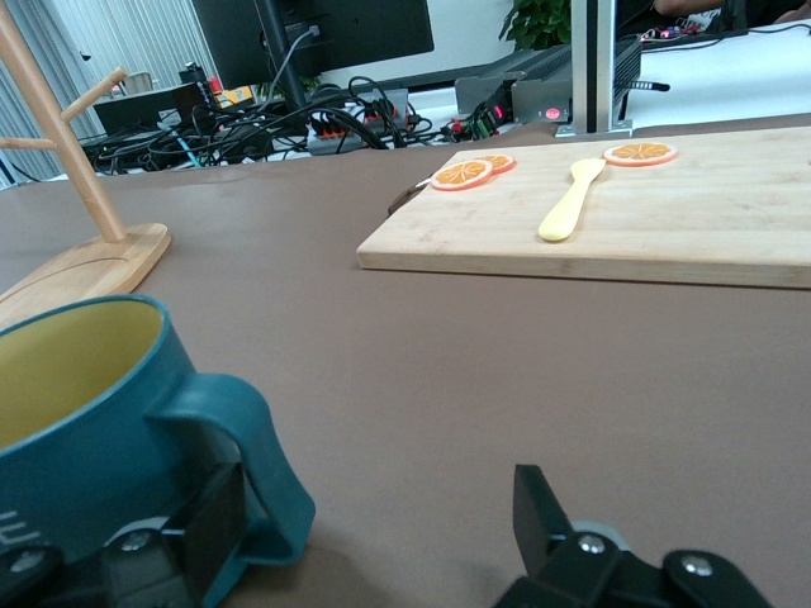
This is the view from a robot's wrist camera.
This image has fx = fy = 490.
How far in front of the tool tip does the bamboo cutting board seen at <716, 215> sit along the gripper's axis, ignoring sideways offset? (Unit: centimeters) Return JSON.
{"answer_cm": 15.7}
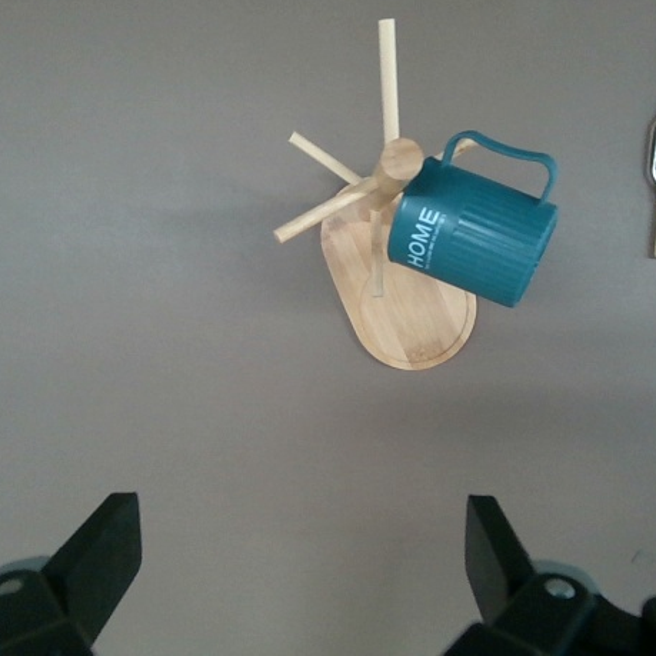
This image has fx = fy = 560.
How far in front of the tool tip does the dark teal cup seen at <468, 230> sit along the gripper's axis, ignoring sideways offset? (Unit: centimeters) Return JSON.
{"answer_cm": 20.8}
